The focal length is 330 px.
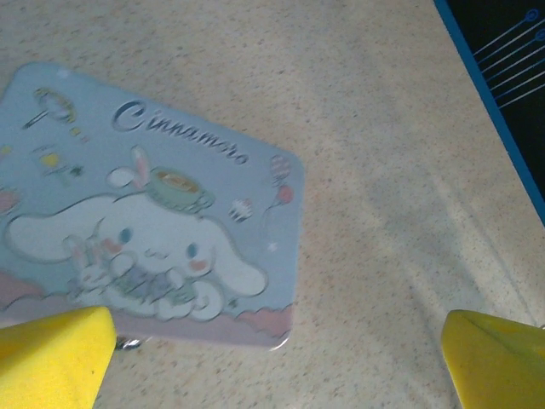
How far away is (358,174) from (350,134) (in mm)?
49

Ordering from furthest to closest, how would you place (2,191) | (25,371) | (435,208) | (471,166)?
(471,166) > (435,208) > (2,191) > (25,371)

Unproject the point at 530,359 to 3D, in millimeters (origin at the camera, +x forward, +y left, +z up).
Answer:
(64, -50, -30)

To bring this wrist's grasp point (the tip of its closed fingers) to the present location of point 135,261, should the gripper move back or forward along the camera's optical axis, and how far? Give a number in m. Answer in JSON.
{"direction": "forward", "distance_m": 0.074}

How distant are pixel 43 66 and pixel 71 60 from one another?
99mm

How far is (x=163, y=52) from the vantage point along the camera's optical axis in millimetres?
297

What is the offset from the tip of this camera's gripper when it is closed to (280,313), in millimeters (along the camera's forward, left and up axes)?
(101, -4, -30)

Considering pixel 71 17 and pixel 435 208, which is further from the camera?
pixel 435 208

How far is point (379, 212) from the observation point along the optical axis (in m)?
0.364

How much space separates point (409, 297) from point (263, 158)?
0.235 meters

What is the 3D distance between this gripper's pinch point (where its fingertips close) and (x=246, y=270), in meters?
0.101

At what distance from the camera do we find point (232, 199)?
0.202m

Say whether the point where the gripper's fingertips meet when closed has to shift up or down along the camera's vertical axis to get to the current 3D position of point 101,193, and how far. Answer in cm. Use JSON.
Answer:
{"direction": "up", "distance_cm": 3.9}

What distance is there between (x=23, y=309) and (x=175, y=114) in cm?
12.6

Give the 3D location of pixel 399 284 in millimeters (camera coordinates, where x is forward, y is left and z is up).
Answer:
(347, -134, -84)

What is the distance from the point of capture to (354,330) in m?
0.305

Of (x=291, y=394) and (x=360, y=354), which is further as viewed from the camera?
(x=360, y=354)

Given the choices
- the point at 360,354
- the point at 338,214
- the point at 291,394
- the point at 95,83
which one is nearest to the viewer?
the point at 95,83

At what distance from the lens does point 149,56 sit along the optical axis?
0.948ft

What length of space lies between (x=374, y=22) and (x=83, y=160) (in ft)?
1.501

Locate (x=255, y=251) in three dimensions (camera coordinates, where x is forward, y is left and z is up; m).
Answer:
(0.199, 0.010, -0.029)

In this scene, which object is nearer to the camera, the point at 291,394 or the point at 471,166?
the point at 291,394

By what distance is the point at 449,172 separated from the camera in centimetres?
45.0

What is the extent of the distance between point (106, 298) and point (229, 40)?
28.1 cm

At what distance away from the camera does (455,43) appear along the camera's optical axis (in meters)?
0.587

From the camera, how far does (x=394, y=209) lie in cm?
37.7

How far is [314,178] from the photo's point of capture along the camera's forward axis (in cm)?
33.5
